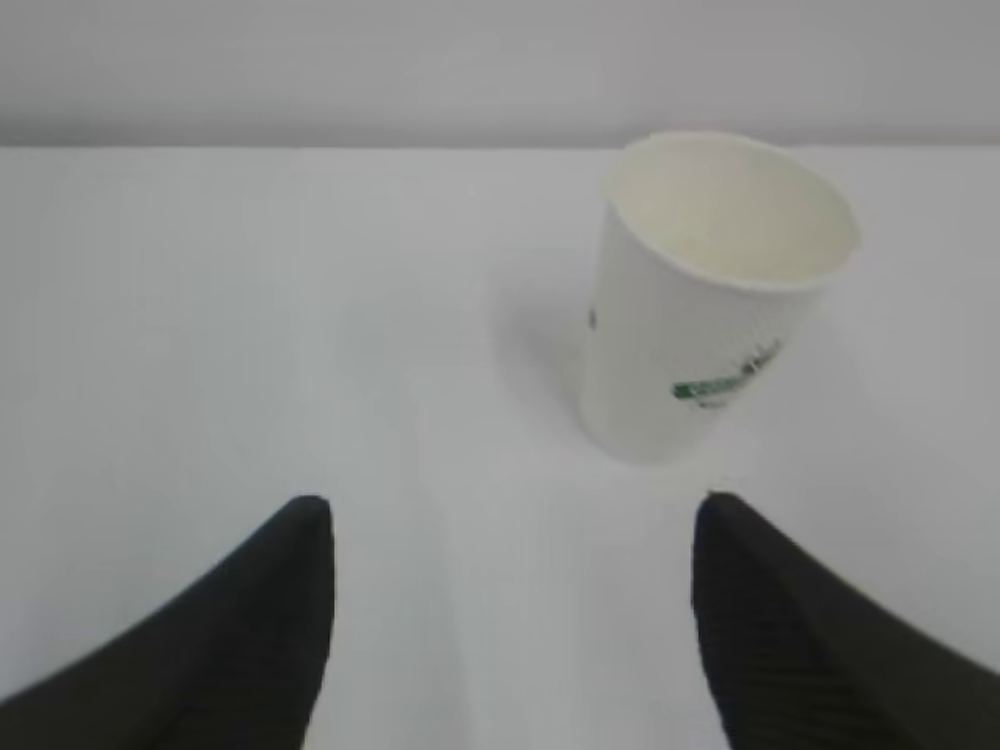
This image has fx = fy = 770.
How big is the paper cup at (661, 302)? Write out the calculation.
Actual size ≈ 12.6 cm
Endpoints: (579, 409), (780, 150)
Size in pixels = sqrt((780 - 579)^2 + (409 - 150)^2) = 328 px
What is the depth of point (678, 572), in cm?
28.4
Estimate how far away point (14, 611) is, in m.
0.246
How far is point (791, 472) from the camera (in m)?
0.322
